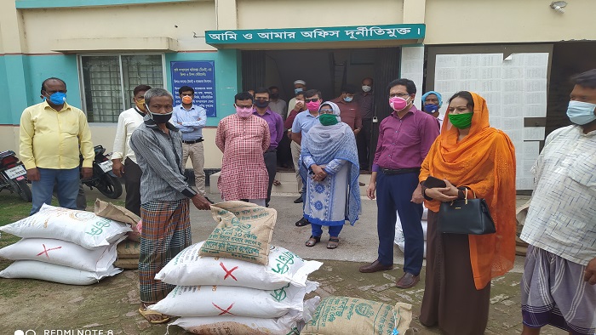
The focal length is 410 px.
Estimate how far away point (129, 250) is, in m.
3.832
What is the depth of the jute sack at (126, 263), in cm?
384.6
